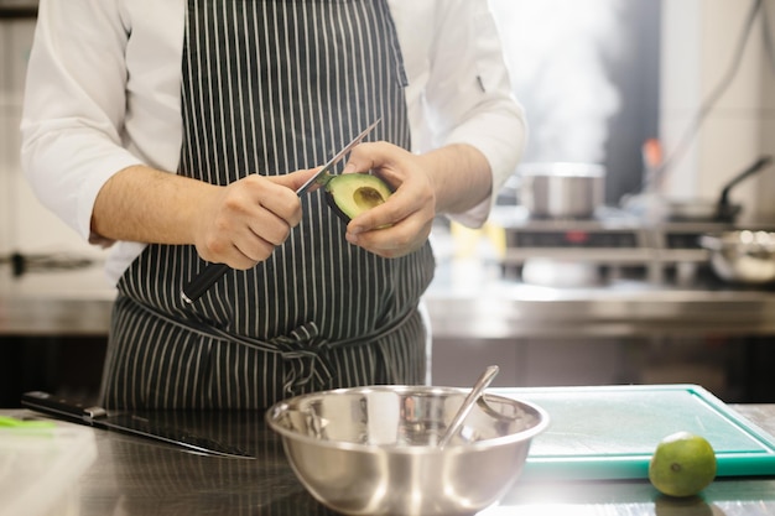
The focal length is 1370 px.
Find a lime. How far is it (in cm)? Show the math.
Position in the image: (682, 464)
Endpoints: (651, 483), (712, 447)
Apparent size = √((712 - 651)² + (483 - 447)²) = 71 px
True size ≈ 6.2 cm
Depth = focal length · true size / apparent size = 1370 · 6.2 / 71 = 119.6 cm
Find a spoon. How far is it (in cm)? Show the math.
Position in the image: (468, 404)
Endpoints: (440, 447), (494, 365)
Apparent size = √((494 - 440)² + (447 - 365)²) = 98 px
True size ≈ 8.8 cm
Depth = focal length · true size / apparent size = 1370 · 8.8 / 98 = 123.0 cm
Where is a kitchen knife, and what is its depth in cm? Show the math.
Position in the image: (128, 423)
Endpoints: (21, 396), (251, 458)
Apparent size = √((251 - 21)² + (458 - 396)²) = 238 px
True size ≈ 24.5 cm
Depth = focal length · true size / apparent size = 1370 · 24.5 / 238 = 141.0 cm
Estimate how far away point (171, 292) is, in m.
1.485
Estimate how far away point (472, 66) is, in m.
1.651
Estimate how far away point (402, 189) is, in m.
1.286
